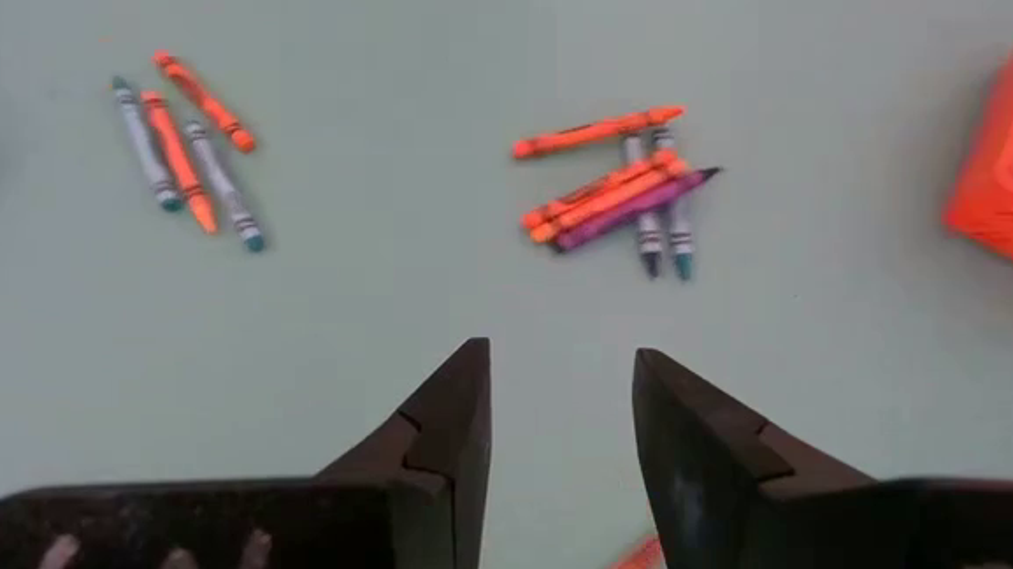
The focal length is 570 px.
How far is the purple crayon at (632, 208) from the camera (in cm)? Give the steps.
Physical size: about 9.0 cm
Edge pixels: (557, 245), (718, 167)
Size in the image = sqrt((718 - 557)^2 + (245 - 167)^2) = 179 px
Depth = focal length * physical size / size in the image = 570 * 9.0 / 179 = 28.7 cm
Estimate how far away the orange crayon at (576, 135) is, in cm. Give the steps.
Physical size: about 9.2 cm
Edge pixels: (513, 151), (683, 110)
Size in the image = sqrt((683 - 513)^2 + (151 - 110)^2) = 175 px
Depth = focal length * physical size / size in the image = 570 * 9.2 / 175 = 30.0 cm
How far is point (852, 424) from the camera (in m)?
0.265
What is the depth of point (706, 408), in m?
0.081
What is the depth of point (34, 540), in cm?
3.4
